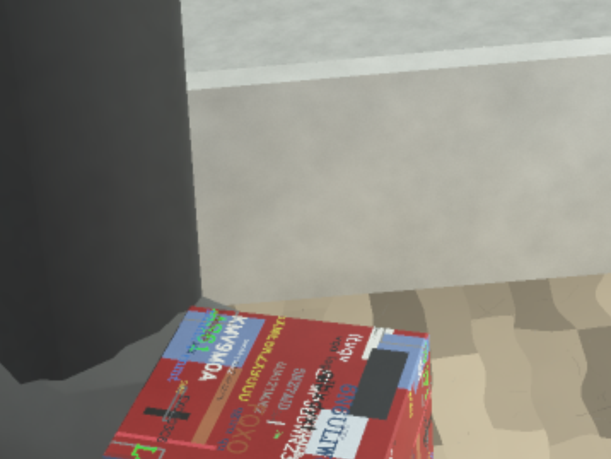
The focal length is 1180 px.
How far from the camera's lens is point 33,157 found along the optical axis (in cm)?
37.0

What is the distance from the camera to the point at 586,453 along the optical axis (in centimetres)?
57.0

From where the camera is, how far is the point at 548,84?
617mm

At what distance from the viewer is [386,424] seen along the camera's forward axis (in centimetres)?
32.2

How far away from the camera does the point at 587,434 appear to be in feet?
1.905

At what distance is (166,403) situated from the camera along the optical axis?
338mm

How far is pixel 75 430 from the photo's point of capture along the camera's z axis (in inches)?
15.88

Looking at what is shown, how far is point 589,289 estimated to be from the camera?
0.676 meters
